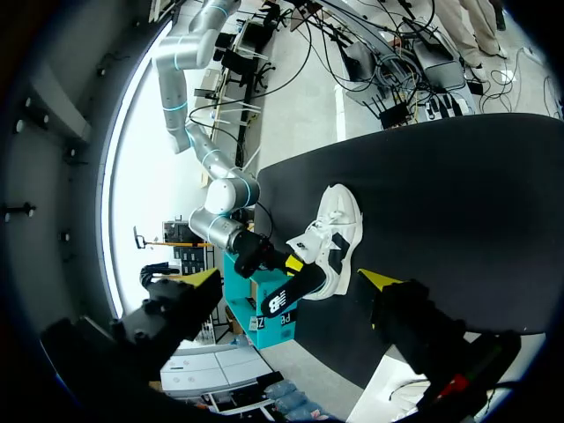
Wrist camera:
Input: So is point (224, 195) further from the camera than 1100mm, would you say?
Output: no
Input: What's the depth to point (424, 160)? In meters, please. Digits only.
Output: 0.283
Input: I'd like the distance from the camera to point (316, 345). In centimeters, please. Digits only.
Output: 48.7
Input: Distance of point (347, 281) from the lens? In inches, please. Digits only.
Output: 16.5
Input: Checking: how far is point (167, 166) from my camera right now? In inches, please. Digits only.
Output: 105.3
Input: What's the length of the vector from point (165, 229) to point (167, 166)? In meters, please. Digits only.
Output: 1.106
